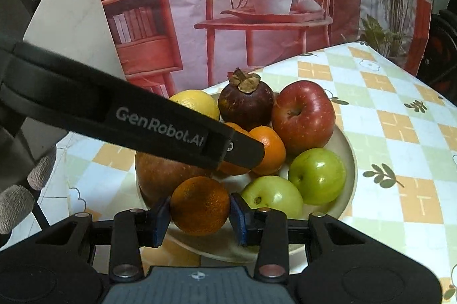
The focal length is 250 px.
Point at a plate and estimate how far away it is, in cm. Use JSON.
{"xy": [219, 245], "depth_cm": 16.2}
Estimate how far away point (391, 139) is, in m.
0.218
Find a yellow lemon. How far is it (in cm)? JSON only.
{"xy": [199, 101], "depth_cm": 22.0}
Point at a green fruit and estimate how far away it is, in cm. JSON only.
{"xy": [317, 172], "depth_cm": 15.9}
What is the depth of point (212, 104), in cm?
22.7
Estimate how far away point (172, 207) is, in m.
0.127
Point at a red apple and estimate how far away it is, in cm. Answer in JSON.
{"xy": [302, 112], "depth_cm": 18.9}
